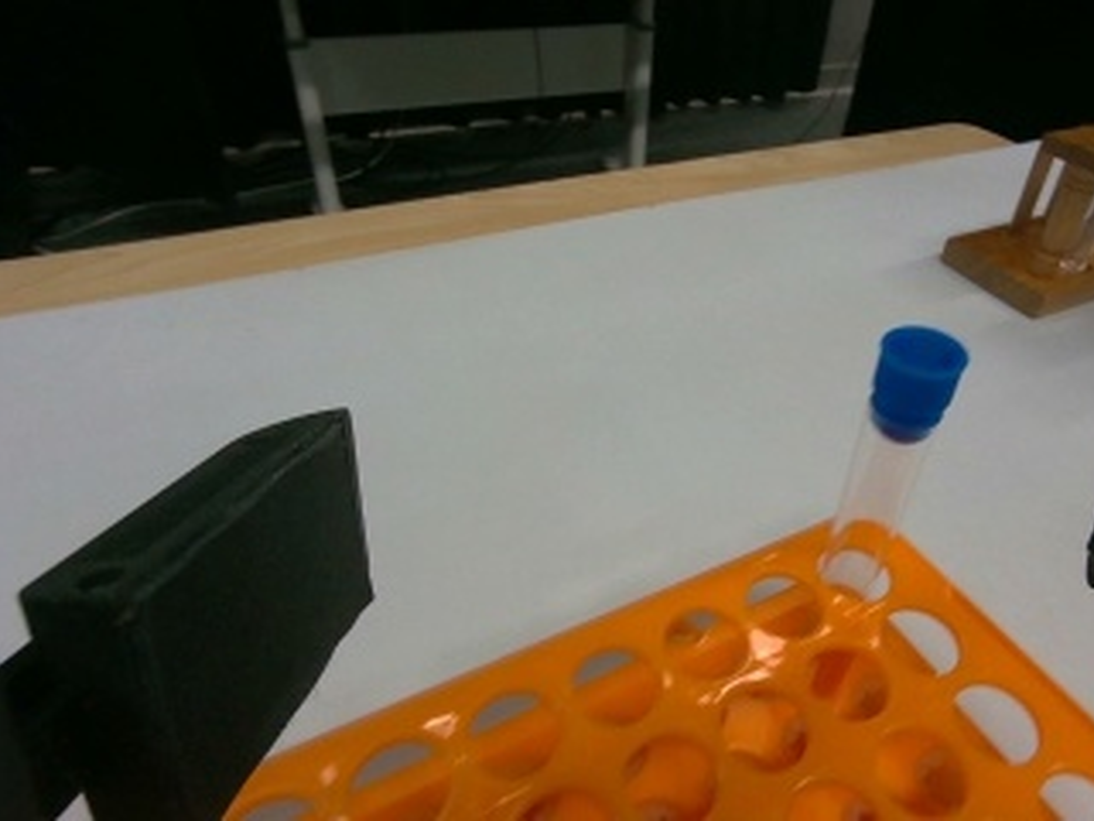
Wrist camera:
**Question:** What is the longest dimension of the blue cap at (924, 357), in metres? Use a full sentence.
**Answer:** Based on the photo, the length of the blue cap at (924, 357) is estimated at 0.02 m.

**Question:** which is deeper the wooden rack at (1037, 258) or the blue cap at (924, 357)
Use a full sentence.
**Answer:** Between the wooden rack at (1037, 258) and the blue cap at (924, 357), the one lying at greater depth is the wooden rack.

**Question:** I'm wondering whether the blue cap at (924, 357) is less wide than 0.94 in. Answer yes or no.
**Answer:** yes

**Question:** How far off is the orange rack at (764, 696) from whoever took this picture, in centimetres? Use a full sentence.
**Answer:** The orange rack at (764, 696) appears at a camera distance of 16 cm.

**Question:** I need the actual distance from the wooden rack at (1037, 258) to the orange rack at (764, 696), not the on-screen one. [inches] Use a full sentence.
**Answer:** The distance separating the wooden rack at (1037, 258) and the orange rack at (764, 696) is roughly 13 in.

